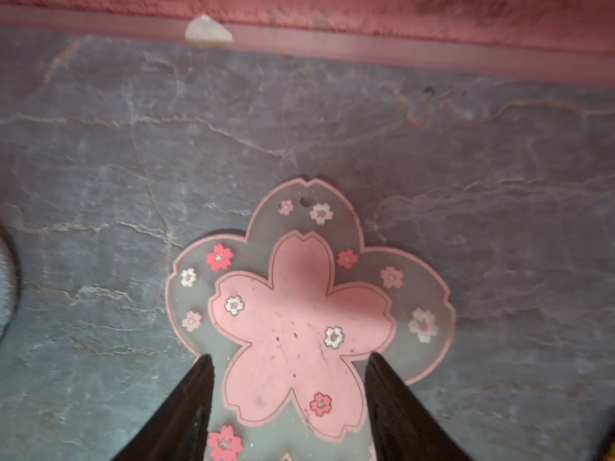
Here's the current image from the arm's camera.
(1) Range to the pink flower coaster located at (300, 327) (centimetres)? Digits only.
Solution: 14.1
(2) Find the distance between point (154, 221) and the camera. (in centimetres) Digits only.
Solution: 15.3
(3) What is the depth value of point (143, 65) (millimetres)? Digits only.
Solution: 167
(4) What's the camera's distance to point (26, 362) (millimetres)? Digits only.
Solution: 145
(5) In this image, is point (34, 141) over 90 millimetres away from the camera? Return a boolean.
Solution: True
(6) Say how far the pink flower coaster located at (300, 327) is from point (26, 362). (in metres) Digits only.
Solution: 0.171
